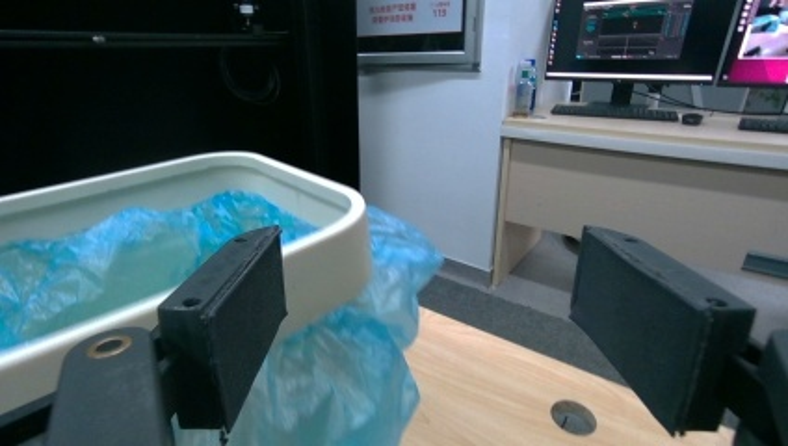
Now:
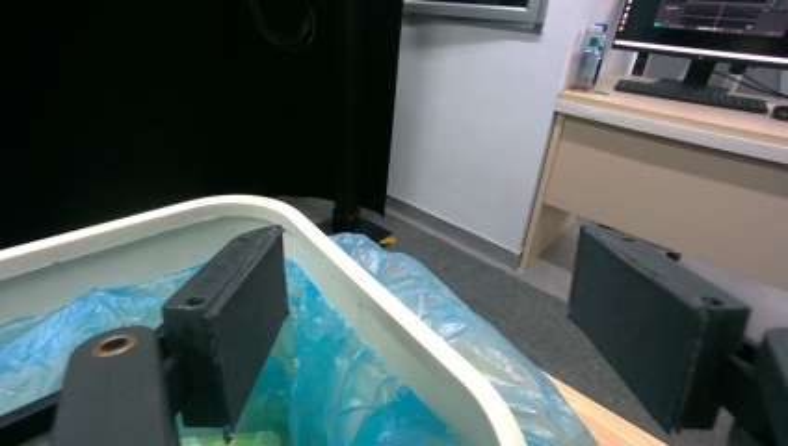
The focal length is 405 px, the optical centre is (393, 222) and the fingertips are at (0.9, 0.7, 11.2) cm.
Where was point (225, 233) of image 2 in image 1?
[218, 182]
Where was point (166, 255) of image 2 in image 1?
[175, 194]
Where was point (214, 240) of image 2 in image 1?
[206, 185]
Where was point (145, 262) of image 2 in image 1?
[160, 198]
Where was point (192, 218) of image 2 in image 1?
[188, 167]
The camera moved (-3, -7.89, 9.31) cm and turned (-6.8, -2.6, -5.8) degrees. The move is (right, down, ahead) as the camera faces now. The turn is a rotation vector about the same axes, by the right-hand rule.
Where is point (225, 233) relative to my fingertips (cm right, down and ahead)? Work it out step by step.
In image 1: (218, 182)
Lens distortion: small
Corrected for the turn = (218, 182) rotated by (6.8, 2.6, 5.8) degrees = (243, 117)
Shift in y = 117 - 233 = -116 px
Pixels from centre = 117 - 222 = -105 px
Depth = (focal length · move down - pixels from centre · move ahead) / shift = (405 · (-7.89) - (-105) · 9.31) / (-116) = (-3195.45 - (-977.55)) / (-116) = -2217.9 / (-116) = 19.1 cm
Right of the camera = (x - centre x) · depth / focal length = (225 - 393) · 19.1 / 405 = -7.9 cm
Down from the camera = (y - centre y) · depth / focal length = (233 - 222) · 19.1 / 405 = 0.5 cm
Offset = (right, down, depth) - fingertips = (-7.9, 0.5, 19.1) - (0.9, 0.7, 11.2) = (-8.8, -0.2, 7.9) cm
Between the fingers? no
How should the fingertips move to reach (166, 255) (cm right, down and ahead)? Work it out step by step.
In image 1: (175, 194)
Lens distortion: small
Corrected for the turn = (175, 194) rotated by (6.8, 2.6, 5.8) degrees = (201, 125)
Shift in y = 125 - 255 = -130 px
Pixels from centre = 125 - 222 = -97 px
Depth = (focal length · move down - pixels from centre · move ahead) / shift = (405 · (-7.89) - (-97) · 9.31) / (-130) = (-3195.45 - (-903.07)) / (-130) = -2292.38 / (-130) = 17.6 cm
Right of the camera = (x - centre x) · depth / focal length = (166 - 393) · 17.6 / 405 = -9.9 cm
Down from the camera = (y - centre y) · depth / focal length = (255 - 222) · 17.6 / 405 = 1.4 cm
Offset = (right, down, depth) - fingertips = (-9.9, 1.4, 17.6) - (0.9, 0.7, 11.2) = (-10.8, 0.7, 6.4) cm
Between the fingers? no
